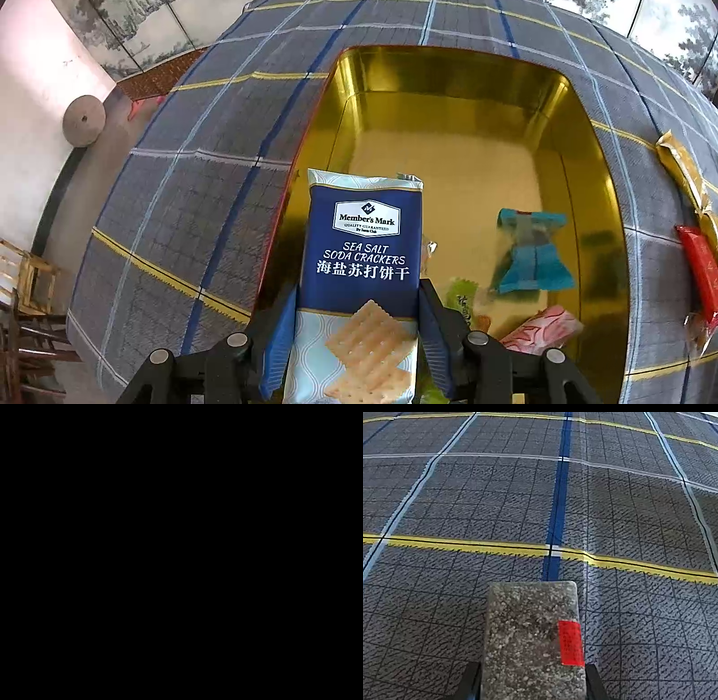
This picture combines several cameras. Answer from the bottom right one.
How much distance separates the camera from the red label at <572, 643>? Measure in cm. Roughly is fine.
10 centimetres from the camera.
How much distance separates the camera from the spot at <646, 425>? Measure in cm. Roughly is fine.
34 centimetres from the camera.
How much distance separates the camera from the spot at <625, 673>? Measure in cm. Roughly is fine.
13 centimetres from the camera.
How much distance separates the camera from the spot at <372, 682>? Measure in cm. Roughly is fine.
12 centimetres from the camera.
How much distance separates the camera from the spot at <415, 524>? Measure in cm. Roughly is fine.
19 centimetres from the camera.
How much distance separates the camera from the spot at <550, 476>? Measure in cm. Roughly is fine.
23 centimetres from the camera.
